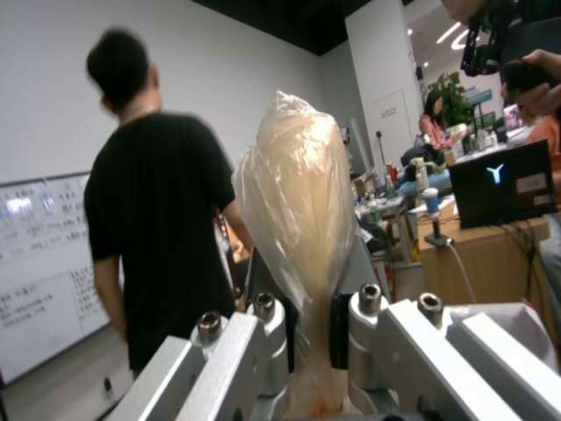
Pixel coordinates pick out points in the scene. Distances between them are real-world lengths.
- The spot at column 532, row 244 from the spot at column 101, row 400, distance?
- 2.79 metres.
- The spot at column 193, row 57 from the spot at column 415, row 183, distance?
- 2.64 metres.
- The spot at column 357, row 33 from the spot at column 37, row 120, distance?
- 5.27 metres.
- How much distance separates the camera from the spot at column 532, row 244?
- 1.17 metres.
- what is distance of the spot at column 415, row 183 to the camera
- 2.35 metres.
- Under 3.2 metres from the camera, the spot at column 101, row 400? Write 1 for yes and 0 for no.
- 1
